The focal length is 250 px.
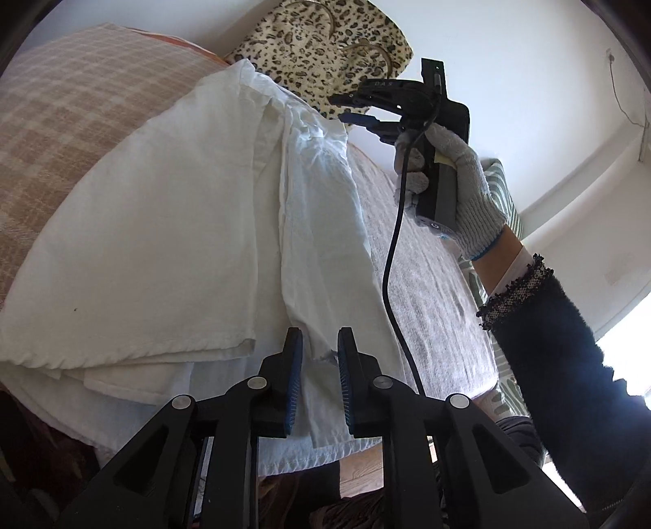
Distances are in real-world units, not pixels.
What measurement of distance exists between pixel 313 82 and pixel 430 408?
629 mm

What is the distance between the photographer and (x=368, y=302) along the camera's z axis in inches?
7.48

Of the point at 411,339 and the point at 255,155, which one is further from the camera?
the point at 411,339

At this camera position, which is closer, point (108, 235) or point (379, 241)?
point (108, 235)

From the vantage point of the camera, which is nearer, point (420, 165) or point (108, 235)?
point (108, 235)

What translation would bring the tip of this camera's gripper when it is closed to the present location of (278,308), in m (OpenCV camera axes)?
(-0.026, -0.011, 0.022)

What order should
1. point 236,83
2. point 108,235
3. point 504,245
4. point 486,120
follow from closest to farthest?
point 108,235 → point 504,245 → point 236,83 → point 486,120

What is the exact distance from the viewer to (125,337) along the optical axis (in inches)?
3.19

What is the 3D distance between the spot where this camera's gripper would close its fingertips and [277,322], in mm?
30

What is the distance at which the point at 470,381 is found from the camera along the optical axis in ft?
1.120

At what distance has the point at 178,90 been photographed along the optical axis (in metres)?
0.209

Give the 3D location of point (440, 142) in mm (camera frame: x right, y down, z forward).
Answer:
(116, -123, 200)

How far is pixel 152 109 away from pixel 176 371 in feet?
0.778

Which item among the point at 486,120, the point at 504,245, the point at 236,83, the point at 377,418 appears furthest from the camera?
the point at 486,120

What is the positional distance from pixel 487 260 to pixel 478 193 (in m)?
0.066

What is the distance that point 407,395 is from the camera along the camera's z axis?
0.230ft

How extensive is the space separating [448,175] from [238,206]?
191 millimetres

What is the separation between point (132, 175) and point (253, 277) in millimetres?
107

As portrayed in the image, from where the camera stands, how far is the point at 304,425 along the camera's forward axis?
0.380 ft

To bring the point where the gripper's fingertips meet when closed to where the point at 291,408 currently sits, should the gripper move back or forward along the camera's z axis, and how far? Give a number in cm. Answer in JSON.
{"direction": "back", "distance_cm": 5.8}

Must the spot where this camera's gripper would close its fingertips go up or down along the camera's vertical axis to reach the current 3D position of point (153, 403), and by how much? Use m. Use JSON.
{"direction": "down", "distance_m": 0.021}

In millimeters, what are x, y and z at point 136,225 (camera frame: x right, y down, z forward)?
(-102, -25, 110)

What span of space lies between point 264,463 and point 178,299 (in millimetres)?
93

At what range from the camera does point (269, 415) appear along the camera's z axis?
0.217 ft

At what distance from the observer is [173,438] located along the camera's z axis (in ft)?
0.159

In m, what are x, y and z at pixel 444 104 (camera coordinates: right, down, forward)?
(0.123, -0.164, 0.186)

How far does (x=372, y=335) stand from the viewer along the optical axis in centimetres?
16.9
